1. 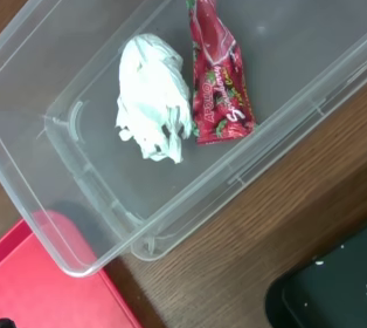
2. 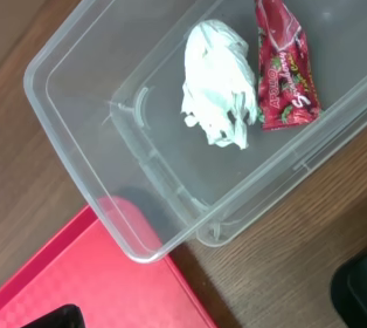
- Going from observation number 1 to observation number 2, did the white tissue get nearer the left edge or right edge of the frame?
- Right edge.
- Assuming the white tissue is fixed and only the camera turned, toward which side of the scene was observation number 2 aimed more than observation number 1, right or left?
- Left.
